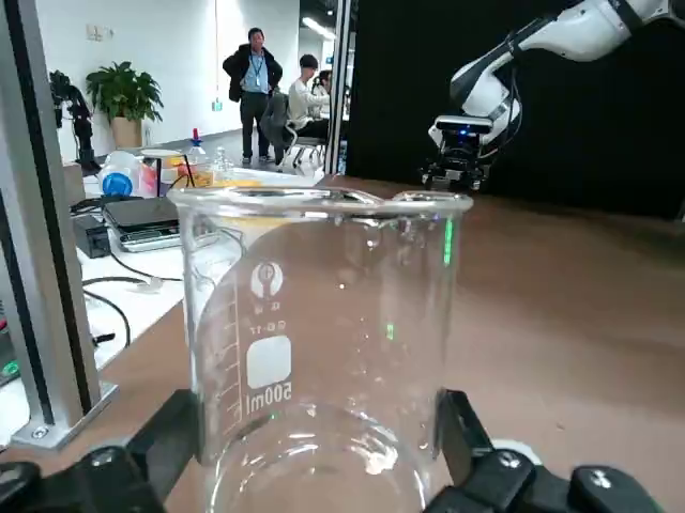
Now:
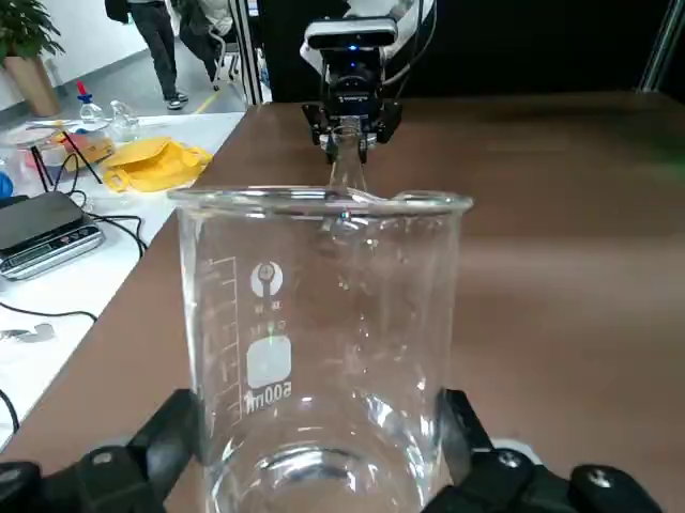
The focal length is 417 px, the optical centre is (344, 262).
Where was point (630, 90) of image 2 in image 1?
[670, 220]
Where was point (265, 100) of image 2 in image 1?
[340, 173]
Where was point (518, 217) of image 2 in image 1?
[563, 287]
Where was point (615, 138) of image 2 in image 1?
[654, 250]
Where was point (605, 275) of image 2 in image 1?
[644, 339]
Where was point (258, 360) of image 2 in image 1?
moved
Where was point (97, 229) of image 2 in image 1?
hidden
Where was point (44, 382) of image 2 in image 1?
[151, 318]
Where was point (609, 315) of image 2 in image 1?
[648, 366]
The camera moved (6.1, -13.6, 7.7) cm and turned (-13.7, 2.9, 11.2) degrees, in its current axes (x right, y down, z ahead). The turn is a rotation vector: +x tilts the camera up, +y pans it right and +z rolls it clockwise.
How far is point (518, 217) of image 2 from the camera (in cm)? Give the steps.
Same point in image 1: (563, 287)
Lens distortion: small
Corrected for the turn = (563, 287) rotated by (13.7, -2.9, -11.2) degrees = (533, 146)
Parallax in y = 146 - 217 = -71 px
Pixels from centre = 146 - 262 = -116 px
Depth = (focal length * move down - pixels from centre * move ahead) / parallax = (417 * (-13.6) - (-116) * 7.7) / (-71) = (-5671.2 - (-893.2)) / (-71) = -4778 / (-71) = 67.3 cm
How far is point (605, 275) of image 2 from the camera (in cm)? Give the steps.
Same point in image 1: (644, 339)
Lens distortion: small
Corrected for the turn = (644, 339) rotated by (13.7, -2.9, -11.2) degrees = (613, 183)
Parallax in y = 183 - 275 = -92 px
Pixels from centre = 183 - 262 = -79 px
Depth = (focal length * move down - pixels from centre * move ahead) / parallax = (417 * (-13.6) - (-79) * 7.7) / (-92) = (-5671.2 - (-608.3)) / (-92) = -5062.9 / (-92) = 55.0 cm
